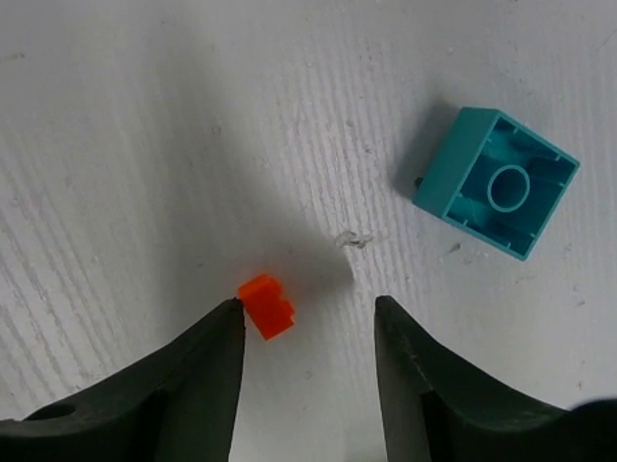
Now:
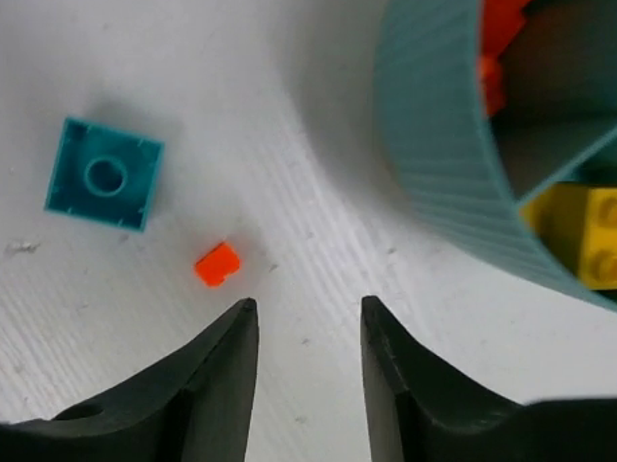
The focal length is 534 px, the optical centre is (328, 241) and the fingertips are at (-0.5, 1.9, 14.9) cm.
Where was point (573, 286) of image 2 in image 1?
out of view
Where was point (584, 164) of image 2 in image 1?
out of view
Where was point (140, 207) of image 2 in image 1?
[533, 230]
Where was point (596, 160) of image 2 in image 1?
out of view
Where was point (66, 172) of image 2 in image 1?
[474, 178]
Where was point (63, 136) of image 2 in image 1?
[486, 136]
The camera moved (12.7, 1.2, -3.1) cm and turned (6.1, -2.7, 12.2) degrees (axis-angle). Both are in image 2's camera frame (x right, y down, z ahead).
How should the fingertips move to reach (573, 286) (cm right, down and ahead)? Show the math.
In image 1: out of view, so can't triangulate
Depth: about 13.8 cm
Right of the camera = (x - centre x) * depth / focal length = (573 - 328) * 13.8 / 534 = 6.3 cm
Down from the camera = (y - centre y) * depth / focal length = (286 - 241) * 13.8 / 534 = 1.2 cm
Offset = (right, down, depth) - fingertips = (6.3, 1.2, 13.8) - (-0.5, 1.9, 14.9) = (6.8, -0.7, -1.1) cm
Between the fingers? no
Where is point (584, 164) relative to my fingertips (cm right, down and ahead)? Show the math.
In image 1: out of view, so can't triangulate
Depth: about 16.9 cm
Right of the camera = (x - centre x) * depth / focal length = (584 - 328) * 16.9 / 534 = 8.1 cm
Down from the camera = (y - centre y) * depth / focal length = (164 - 241) * 16.9 / 534 = -2.4 cm
Offset = (right, down, depth) - fingertips = (8.1, -2.4, 16.9) - (-0.5, 1.9, 14.9) = (8.6, -4.3, 2.0) cm
Between the fingers? no
